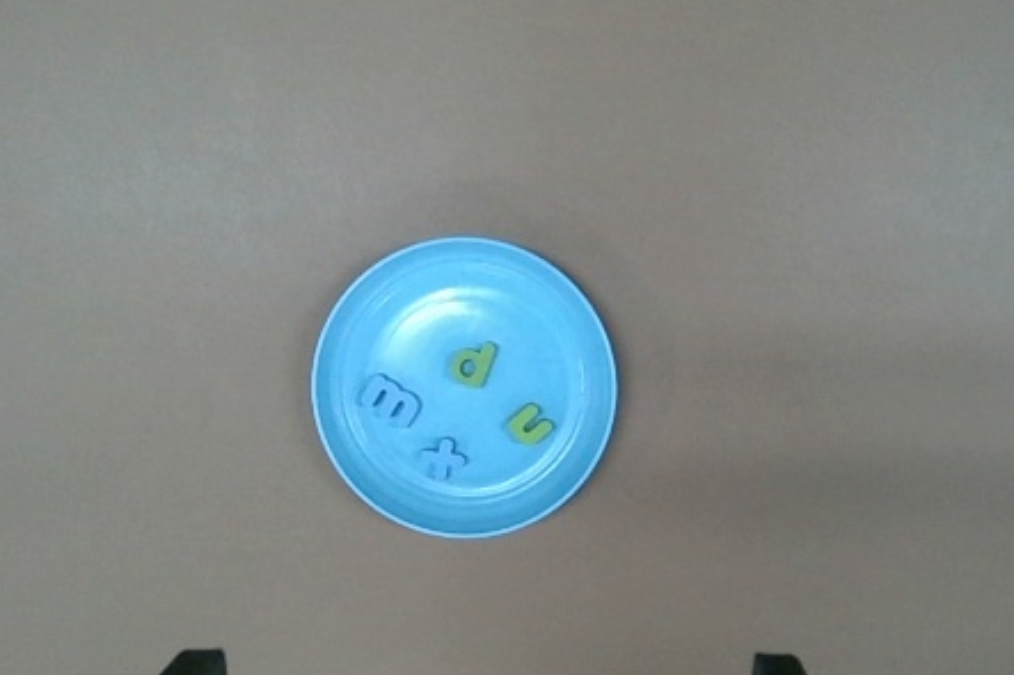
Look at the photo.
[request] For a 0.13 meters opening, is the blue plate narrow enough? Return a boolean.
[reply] False
